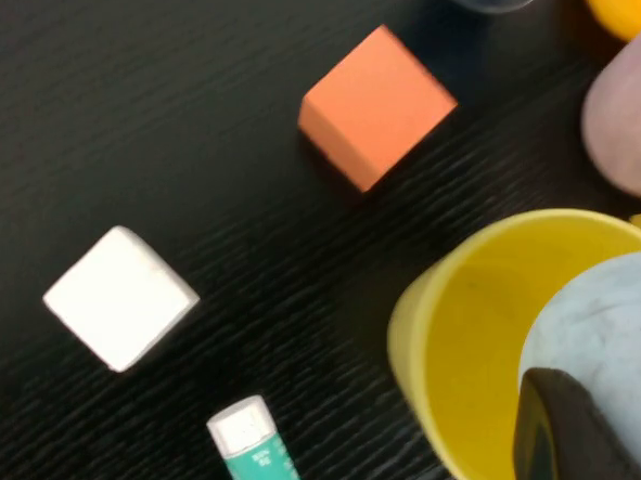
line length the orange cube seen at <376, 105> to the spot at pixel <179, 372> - 13 cm
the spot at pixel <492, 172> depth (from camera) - 29 cm
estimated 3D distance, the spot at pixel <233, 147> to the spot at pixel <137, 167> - 4 cm
